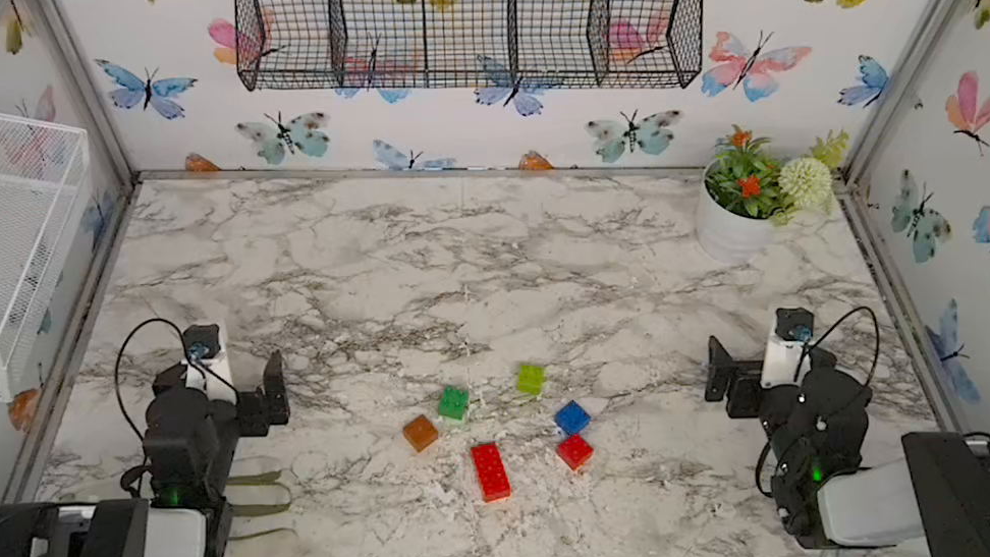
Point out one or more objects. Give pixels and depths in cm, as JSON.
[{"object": "blue lego brick", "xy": [569, 416], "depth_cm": 95.2}, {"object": "small red lego brick", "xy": [574, 449], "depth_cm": 92.2}, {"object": "potted artificial plant", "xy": [746, 192], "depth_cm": 100.4}, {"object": "green strap loop", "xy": [255, 479], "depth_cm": 91.0}, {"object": "orange lego brick", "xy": [419, 433], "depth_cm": 93.7}]
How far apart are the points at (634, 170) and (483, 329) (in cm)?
41.5
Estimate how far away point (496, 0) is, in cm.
98.6
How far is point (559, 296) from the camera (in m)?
1.08
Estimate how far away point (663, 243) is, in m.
1.15
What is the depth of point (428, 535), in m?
0.88
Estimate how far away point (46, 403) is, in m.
1.04
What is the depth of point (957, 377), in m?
1.04
